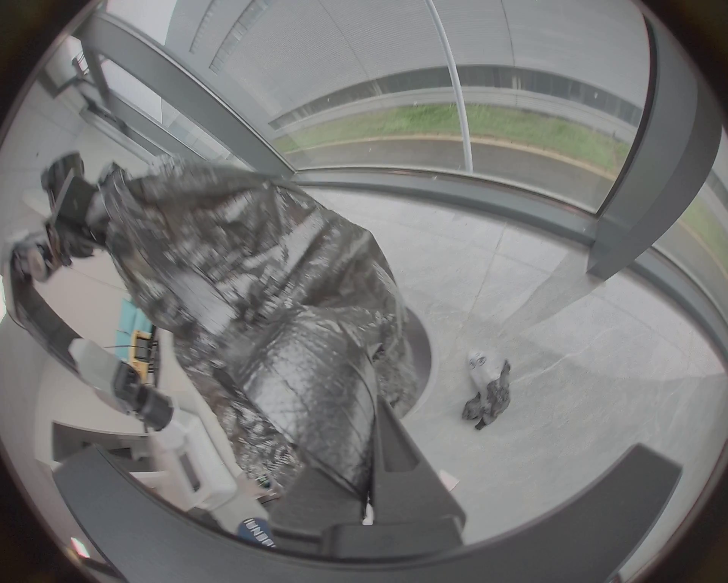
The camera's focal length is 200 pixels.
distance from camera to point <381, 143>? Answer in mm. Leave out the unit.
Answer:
588
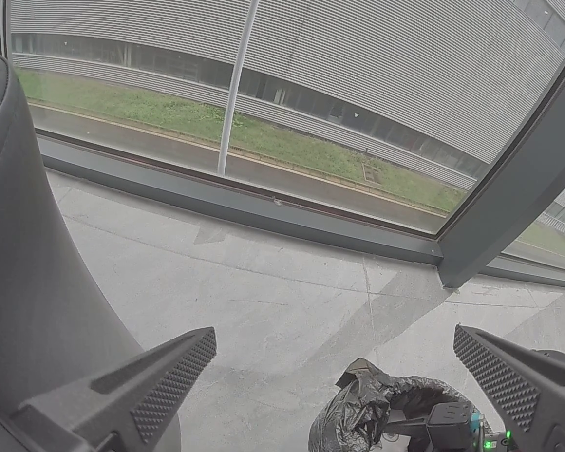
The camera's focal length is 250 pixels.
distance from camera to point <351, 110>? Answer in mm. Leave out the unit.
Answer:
493
